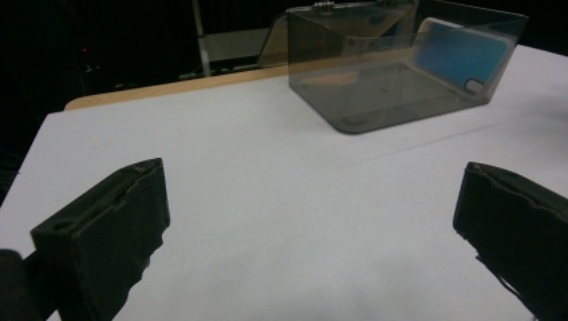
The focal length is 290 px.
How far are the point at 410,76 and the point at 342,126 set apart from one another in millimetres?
83

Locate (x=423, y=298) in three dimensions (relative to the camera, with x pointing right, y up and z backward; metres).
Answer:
(0.081, -0.080, -0.167)

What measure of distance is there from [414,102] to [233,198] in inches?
8.63

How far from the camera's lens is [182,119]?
34.5 cm

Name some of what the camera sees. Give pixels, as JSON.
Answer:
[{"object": "clear case", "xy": [462, 56]}]

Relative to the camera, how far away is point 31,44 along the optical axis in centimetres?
110.7

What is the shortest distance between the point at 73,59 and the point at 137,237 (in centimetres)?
145.3

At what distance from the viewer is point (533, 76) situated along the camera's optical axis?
44.0 centimetres

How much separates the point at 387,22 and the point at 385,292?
1.330 ft

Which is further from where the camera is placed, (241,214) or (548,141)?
(548,141)

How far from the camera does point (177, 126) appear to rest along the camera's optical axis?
331 millimetres

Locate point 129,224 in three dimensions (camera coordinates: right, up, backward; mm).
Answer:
(-36, -15, -68)

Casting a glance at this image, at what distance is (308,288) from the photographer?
0.174m

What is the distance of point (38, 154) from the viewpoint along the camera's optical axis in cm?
29.2

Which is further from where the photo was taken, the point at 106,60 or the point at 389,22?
the point at 106,60

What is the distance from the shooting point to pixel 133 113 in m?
0.361

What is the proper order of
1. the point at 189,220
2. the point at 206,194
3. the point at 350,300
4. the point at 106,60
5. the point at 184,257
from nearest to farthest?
the point at 350,300
the point at 184,257
the point at 189,220
the point at 206,194
the point at 106,60

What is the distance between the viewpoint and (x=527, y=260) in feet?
0.223
